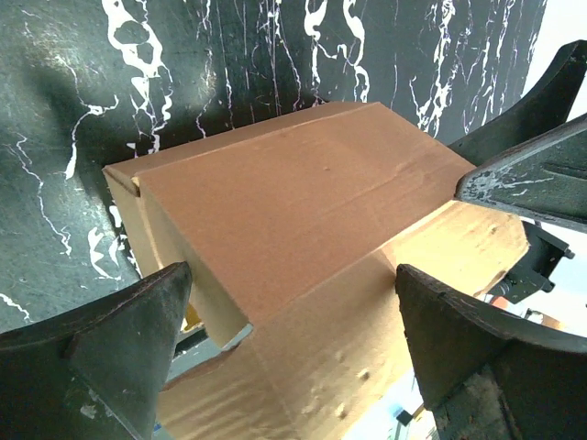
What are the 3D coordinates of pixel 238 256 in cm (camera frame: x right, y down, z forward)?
(-2.1, 1.2, 13.5)

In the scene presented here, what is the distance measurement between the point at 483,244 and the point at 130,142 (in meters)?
0.203

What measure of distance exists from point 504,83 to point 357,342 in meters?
0.508

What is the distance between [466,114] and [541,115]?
243 millimetres

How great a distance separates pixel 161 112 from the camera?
0.207m

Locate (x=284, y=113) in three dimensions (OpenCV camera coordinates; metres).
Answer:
(-0.007, -0.082, 0.265)

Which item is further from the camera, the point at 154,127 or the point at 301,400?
the point at 154,127

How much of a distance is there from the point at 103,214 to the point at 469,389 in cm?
20.1

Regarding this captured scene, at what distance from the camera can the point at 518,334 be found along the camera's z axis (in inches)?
2.92

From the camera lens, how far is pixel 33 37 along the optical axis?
158 mm

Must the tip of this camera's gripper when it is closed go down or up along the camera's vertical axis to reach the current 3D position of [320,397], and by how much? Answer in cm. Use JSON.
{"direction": "down", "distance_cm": 4.4}

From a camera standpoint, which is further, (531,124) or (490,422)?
(531,124)

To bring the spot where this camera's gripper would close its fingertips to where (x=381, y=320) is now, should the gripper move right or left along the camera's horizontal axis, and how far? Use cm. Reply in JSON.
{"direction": "right", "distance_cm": 3.7}

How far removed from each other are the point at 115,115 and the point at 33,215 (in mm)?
67

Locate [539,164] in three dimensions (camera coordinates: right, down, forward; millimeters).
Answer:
(108, -26, 156)

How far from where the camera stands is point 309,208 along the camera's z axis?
0.522ft

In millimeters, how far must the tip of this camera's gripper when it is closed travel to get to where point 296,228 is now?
17

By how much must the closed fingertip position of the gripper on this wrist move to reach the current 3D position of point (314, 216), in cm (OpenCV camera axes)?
(1.0, -2.2, 0.7)

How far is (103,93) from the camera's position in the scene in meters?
0.184

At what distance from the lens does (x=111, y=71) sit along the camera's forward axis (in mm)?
182

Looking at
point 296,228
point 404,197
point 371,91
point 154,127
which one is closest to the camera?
point 296,228

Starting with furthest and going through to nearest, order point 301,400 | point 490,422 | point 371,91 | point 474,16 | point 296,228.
point 474,16, point 371,91, point 296,228, point 301,400, point 490,422

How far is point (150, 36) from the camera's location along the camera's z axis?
18.8 cm

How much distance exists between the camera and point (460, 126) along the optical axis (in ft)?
1.499

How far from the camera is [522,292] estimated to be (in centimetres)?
38.2

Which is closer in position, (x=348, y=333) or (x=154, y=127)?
(x=348, y=333)

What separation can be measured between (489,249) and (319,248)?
0.107 m
